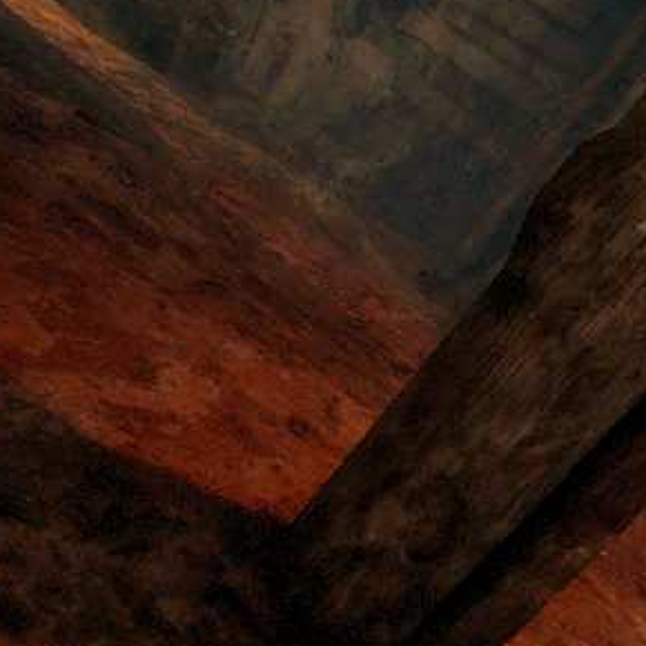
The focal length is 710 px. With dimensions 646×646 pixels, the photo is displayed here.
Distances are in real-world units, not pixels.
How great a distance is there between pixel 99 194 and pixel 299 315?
87cm

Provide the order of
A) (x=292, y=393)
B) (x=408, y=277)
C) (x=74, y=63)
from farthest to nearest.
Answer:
(x=408, y=277) > (x=74, y=63) > (x=292, y=393)

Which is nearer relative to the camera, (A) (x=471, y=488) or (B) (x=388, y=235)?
(A) (x=471, y=488)

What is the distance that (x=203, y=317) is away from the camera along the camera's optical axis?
7.71ft

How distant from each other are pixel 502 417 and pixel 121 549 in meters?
0.70

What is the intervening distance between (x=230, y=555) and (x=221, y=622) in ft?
0.59

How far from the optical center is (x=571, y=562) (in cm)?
139

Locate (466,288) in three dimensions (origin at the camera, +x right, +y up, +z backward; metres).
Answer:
(1.24, 0.26, -6.20)

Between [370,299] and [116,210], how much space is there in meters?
1.47

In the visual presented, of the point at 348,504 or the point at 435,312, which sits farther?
the point at 435,312

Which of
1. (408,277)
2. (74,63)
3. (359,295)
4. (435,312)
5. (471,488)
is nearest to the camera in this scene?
(471,488)

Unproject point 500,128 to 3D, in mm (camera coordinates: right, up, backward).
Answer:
(2033, 2161, -8490)

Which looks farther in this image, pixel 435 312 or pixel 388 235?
pixel 388 235

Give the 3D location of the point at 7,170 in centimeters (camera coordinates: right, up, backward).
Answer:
(-102, 48, -242)

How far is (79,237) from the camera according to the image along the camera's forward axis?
2317mm

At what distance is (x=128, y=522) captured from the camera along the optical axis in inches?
50.9

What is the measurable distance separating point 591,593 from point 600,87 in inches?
214

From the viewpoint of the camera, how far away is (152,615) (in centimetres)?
113

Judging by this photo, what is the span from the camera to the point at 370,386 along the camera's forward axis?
2.72 meters

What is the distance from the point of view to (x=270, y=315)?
272cm

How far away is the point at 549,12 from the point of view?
709cm

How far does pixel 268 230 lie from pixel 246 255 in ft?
1.89

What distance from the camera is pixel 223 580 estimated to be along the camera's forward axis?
1.31 metres
